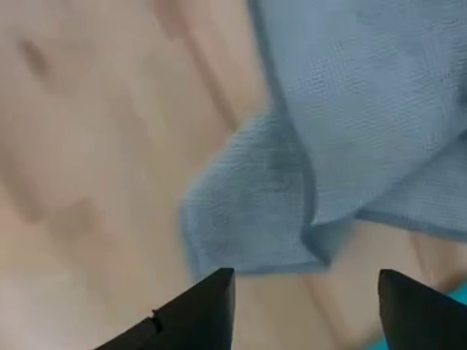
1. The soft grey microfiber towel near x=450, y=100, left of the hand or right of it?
Right!
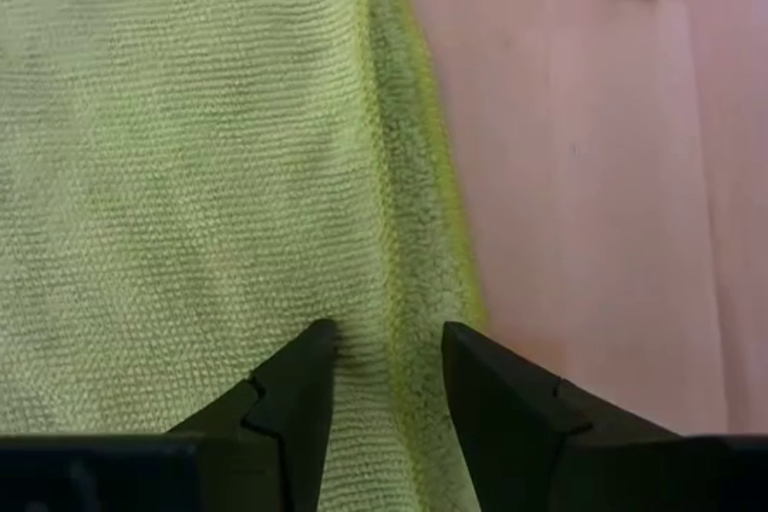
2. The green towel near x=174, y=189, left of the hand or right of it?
Left!
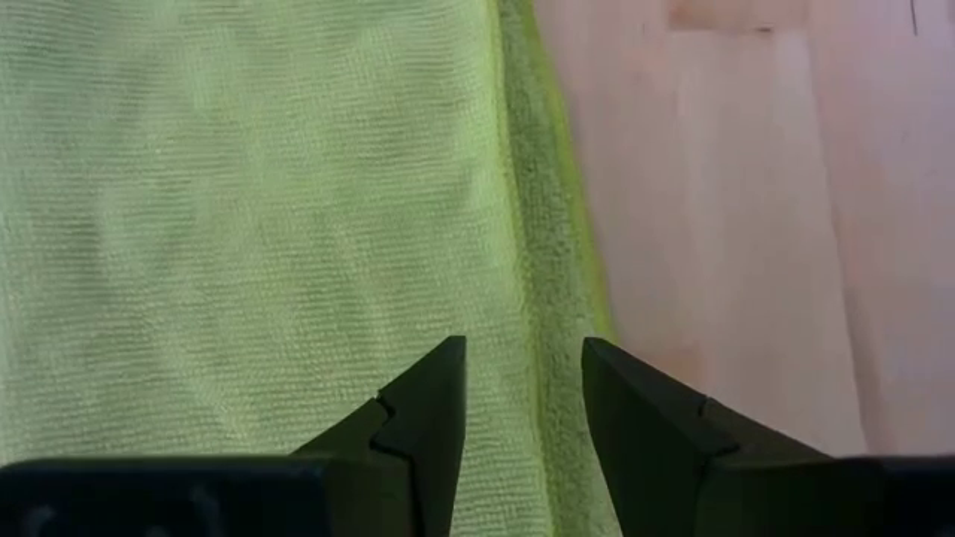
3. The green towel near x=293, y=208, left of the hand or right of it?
Left!
